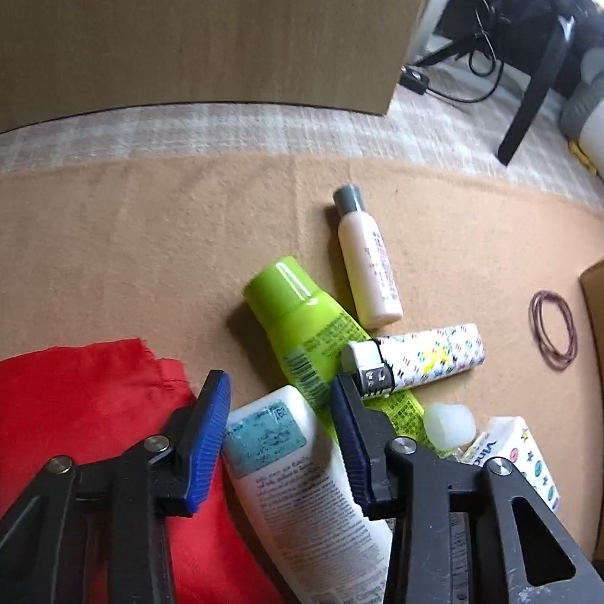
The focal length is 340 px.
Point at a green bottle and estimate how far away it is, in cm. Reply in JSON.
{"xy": [310, 330], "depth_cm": 12.7}
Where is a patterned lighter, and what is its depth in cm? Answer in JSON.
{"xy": [419, 359], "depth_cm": 13.1}
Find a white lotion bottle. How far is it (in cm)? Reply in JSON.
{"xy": [304, 493], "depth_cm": 10.2}
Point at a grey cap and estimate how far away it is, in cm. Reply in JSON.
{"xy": [349, 199], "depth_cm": 16.1}
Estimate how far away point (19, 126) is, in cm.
17.5
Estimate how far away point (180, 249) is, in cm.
15.6
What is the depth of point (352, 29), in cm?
15.7
